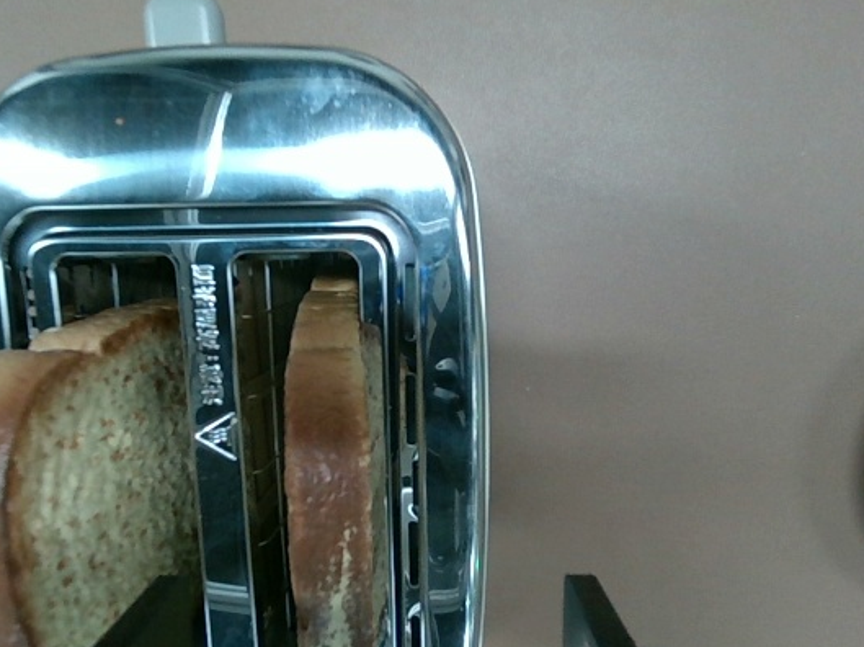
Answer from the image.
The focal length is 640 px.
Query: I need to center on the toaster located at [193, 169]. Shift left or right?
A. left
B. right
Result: A. left
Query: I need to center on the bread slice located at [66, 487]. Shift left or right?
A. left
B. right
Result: A. left
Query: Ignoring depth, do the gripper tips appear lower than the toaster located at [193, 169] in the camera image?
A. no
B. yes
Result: B. yes
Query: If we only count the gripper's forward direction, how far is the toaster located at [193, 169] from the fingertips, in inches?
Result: 0.6in
